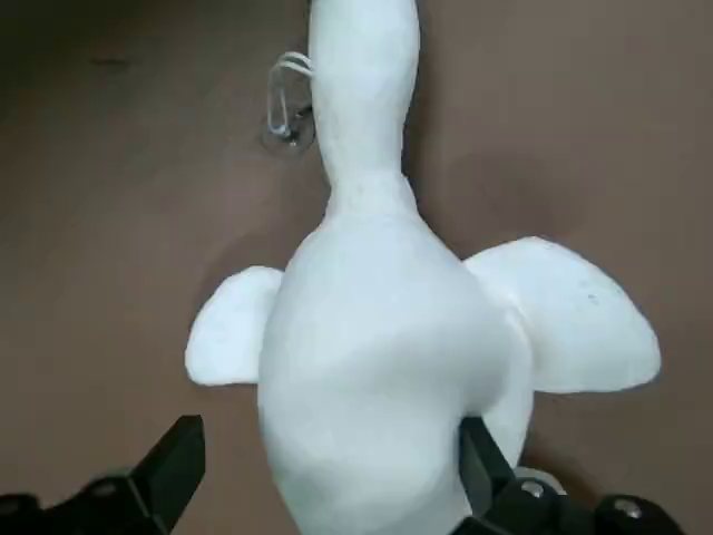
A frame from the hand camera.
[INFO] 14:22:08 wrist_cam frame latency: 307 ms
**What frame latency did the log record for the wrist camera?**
The log recorded a frame latency of 307 ms.

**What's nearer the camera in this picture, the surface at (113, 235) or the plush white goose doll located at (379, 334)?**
The nearer one is the plush white goose doll located at (379, 334).

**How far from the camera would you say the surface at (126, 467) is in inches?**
It's roughly 9.3 inches from the lens.

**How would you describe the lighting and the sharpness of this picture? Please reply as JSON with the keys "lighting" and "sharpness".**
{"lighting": "uneven, with a darker upper left corner", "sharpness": "slightly soft"}

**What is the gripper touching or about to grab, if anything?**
A white, goose-like figure

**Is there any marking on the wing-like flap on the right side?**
Yes, there are a few small dark specks near its upper right part.

